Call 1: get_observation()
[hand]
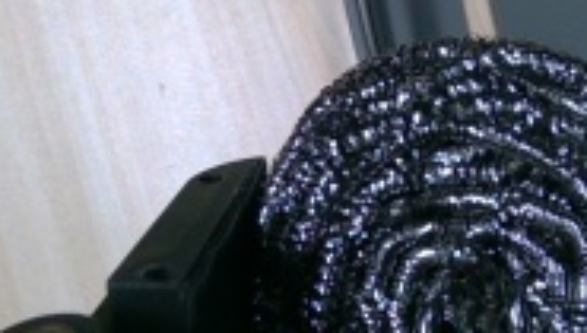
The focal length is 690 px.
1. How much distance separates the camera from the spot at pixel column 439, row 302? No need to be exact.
3 in
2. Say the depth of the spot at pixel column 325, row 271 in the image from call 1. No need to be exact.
3 in
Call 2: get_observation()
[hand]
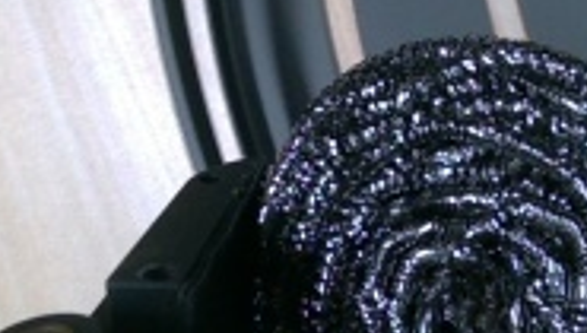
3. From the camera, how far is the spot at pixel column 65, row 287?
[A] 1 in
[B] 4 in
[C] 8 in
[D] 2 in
[C] 8 in
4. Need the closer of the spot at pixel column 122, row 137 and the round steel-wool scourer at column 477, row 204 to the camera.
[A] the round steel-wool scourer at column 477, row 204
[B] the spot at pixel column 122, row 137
[A] the round steel-wool scourer at column 477, row 204
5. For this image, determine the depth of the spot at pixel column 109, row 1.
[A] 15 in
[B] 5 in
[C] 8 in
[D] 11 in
[C] 8 in
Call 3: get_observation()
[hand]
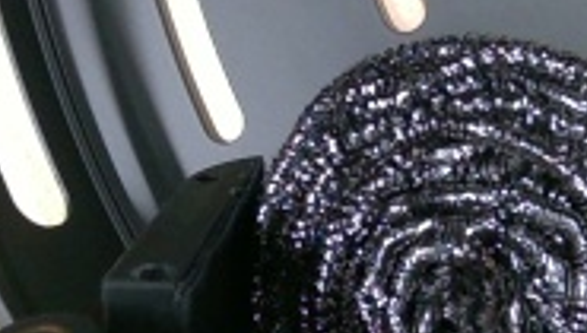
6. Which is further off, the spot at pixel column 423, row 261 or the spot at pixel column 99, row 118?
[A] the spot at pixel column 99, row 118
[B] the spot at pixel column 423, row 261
[A] the spot at pixel column 99, row 118
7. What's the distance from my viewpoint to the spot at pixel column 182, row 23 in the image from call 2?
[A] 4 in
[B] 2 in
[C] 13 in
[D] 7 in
[D] 7 in
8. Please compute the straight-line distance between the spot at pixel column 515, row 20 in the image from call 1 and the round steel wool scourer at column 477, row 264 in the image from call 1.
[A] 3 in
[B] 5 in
[B] 5 in
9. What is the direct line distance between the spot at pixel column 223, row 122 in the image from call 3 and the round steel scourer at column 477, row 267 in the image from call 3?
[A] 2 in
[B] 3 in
[B] 3 in
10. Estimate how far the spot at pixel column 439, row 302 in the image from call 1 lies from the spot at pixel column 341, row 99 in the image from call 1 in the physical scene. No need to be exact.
1 in
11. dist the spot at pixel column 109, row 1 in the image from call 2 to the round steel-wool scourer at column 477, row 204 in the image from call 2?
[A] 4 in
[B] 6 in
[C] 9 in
[B] 6 in
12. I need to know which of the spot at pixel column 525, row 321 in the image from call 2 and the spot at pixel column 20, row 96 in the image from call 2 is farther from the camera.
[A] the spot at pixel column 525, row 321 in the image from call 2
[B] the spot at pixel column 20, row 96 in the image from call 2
[B] the spot at pixel column 20, row 96 in the image from call 2
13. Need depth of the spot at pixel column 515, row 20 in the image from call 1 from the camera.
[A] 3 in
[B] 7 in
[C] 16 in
[B] 7 in
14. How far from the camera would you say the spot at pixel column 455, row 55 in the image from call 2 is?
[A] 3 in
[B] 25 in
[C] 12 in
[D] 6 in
[A] 3 in
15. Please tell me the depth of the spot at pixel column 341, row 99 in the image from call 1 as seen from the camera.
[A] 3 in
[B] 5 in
[A] 3 in
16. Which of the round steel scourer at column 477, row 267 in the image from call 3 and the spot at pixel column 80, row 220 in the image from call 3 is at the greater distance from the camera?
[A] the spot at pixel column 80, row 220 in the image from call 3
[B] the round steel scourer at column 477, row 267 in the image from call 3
[A] the spot at pixel column 80, row 220 in the image from call 3
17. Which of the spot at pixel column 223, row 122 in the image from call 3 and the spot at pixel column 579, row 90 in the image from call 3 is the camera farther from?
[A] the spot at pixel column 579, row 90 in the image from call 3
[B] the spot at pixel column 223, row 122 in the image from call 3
[B] the spot at pixel column 223, row 122 in the image from call 3
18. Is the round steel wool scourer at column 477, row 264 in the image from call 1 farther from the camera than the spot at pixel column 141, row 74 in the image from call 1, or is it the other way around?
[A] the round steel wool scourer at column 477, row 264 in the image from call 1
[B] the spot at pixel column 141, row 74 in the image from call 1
[B] the spot at pixel column 141, row 74 in the image from call 1
